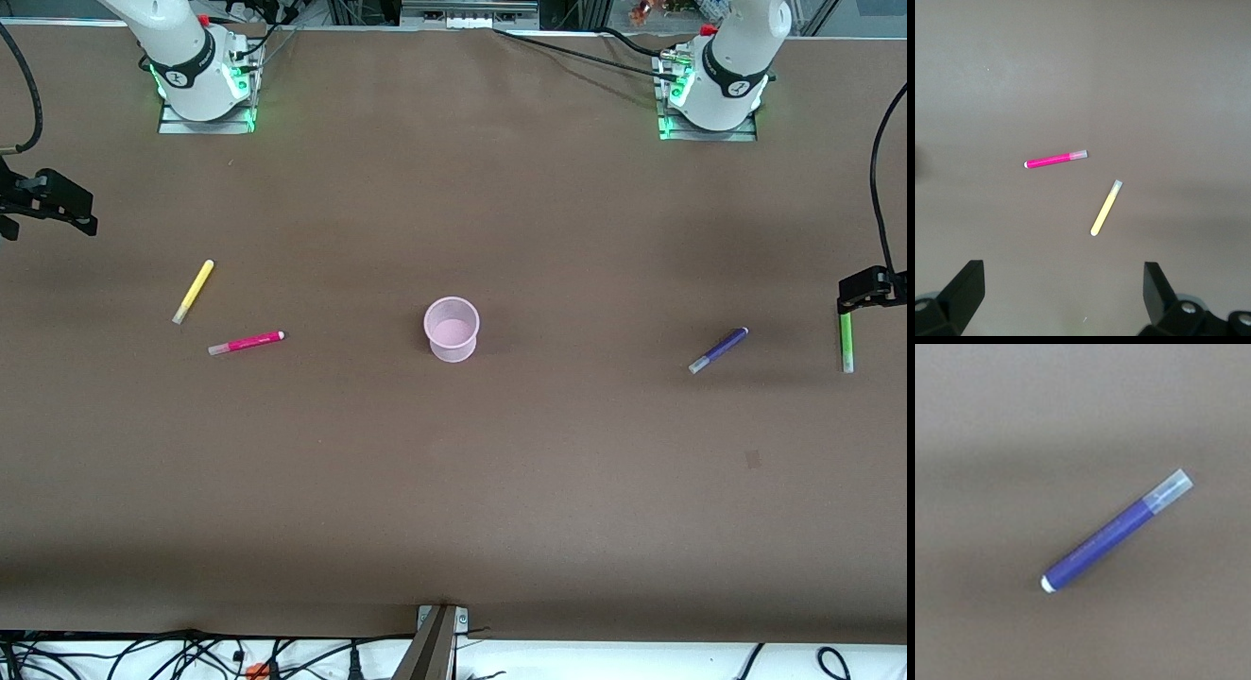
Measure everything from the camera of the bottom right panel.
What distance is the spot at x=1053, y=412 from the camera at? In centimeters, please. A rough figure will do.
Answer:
Approximately 47 cm
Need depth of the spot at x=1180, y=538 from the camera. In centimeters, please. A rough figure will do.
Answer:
Approximately 50 cm
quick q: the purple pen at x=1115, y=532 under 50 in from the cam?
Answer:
Yes
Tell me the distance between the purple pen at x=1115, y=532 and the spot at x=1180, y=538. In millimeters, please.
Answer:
Approximately 49 mm
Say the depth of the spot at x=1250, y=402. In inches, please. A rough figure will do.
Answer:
Approximately 19 in
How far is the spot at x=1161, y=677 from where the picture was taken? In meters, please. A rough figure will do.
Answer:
Approximately 0.53 m
